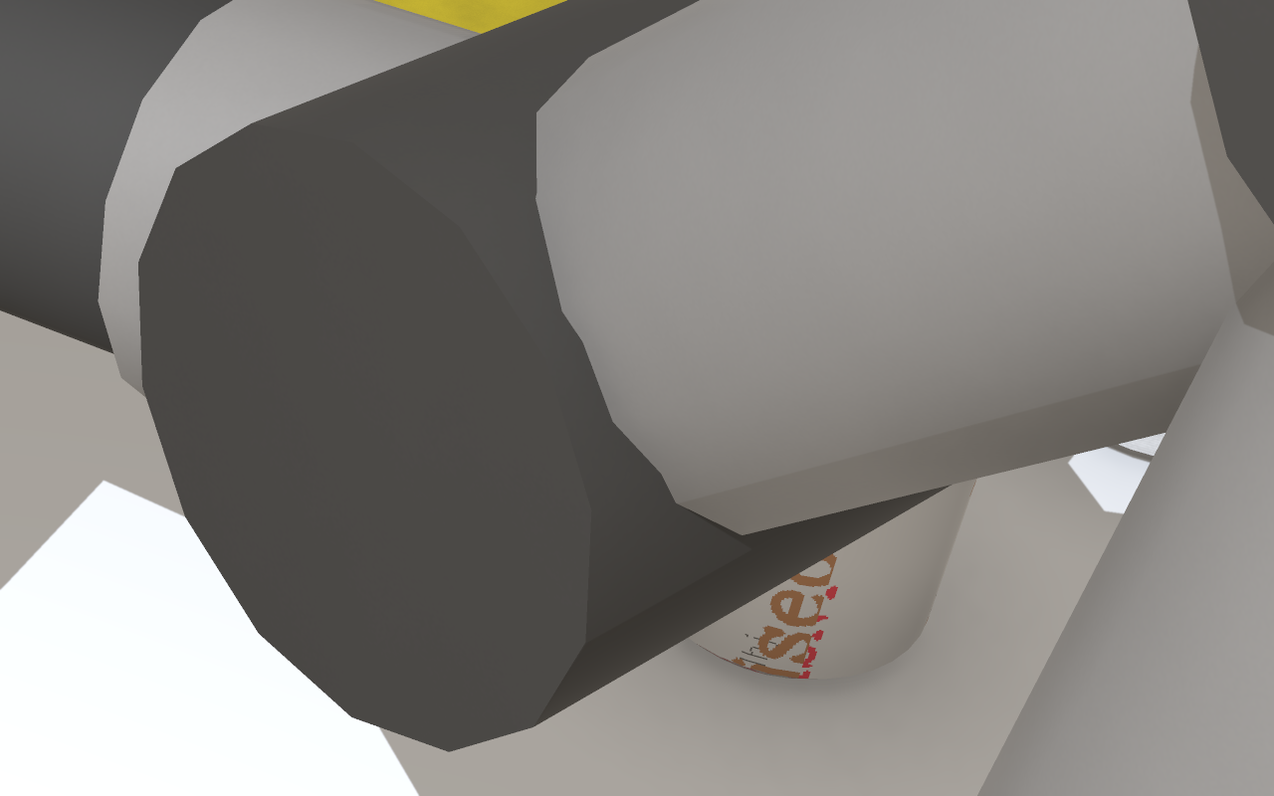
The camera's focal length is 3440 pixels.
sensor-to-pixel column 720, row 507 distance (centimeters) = 48
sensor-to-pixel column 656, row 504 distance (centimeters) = 48
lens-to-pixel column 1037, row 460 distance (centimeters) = 44
